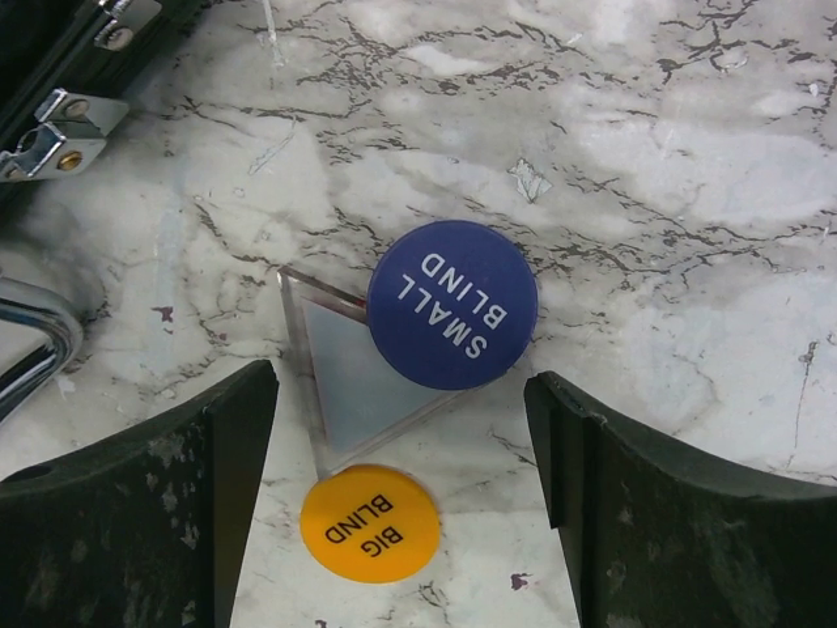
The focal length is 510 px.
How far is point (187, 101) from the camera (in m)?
0.135
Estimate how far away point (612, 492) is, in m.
0.088
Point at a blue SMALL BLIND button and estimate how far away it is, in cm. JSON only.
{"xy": [450, 302], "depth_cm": 14.2}
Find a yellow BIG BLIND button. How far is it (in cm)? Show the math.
Pixel: (369, 525)
Endpoints: (300, 523), (440, 523)
Apparent size = 440 − 300 = 140 px
True size ≈ 4.9 cm
Depth = focal length × true size / apparent size = 510 × 4.9 / 140 = 17.9 cm
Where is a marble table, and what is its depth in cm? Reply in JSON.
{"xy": [680, 157], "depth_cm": 13.4}
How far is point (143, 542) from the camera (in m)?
0.081
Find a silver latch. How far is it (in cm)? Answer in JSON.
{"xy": [51, 123], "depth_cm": 10.7}
